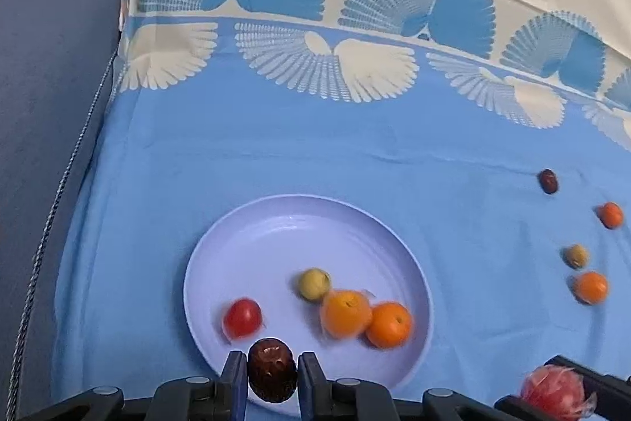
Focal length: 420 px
[request] quick one: does the larger orange @ (345,314) move right or left to get to the blue cloth @ (446,170)?
[reply] right
[request] Is the yellow-green fruit @ (314,283) to the right of the blue cloth @ (446,170) or to the left of it, in the image?
[reply] left
[request] Is the larger orange @ (345,314) too wide for gripper fingers that max out at 50 mm? Reply YES or NO.
[reply] NO
[request] Which direction in the image, down or up, should the larger orange @ (345,314) be moved toward the blue cloth @ (446,170)?
[reply] up
